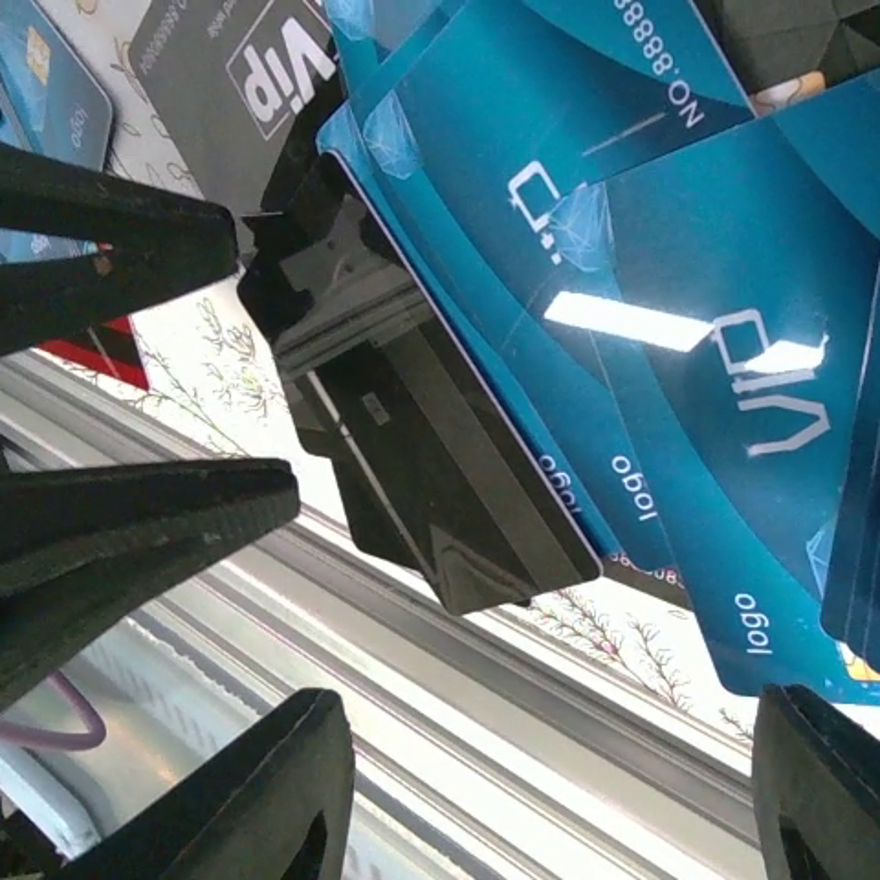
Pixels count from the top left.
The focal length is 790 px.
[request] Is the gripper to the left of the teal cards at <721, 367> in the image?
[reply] Yep.
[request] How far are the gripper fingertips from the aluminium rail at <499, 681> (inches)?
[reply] roughly 3.4 inches
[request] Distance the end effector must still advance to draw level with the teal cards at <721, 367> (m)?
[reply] 0.029 metres ahead.
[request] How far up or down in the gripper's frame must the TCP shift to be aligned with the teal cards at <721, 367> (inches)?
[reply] It's 1.4 inches up in the gripper's frame.
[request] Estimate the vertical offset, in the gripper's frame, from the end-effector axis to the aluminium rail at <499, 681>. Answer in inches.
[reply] It's 2.1 inches down.
